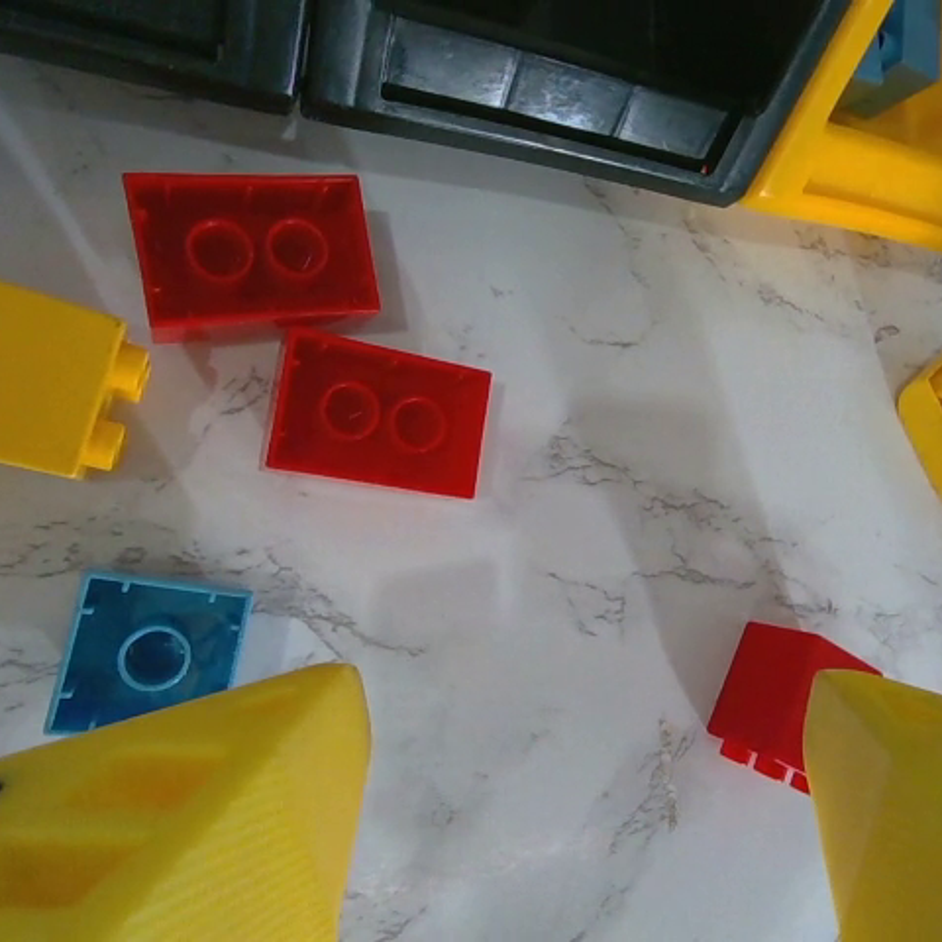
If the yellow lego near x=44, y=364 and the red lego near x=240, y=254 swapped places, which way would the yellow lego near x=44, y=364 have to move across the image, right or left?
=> right
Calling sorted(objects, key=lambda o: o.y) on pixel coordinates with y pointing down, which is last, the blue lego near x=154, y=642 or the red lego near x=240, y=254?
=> the blue lego
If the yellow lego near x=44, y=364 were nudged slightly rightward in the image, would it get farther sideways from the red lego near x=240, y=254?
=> no
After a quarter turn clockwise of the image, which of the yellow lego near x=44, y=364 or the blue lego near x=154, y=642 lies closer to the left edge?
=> the blue lego
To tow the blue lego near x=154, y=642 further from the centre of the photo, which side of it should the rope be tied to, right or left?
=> left
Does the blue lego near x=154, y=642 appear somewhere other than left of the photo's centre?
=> no
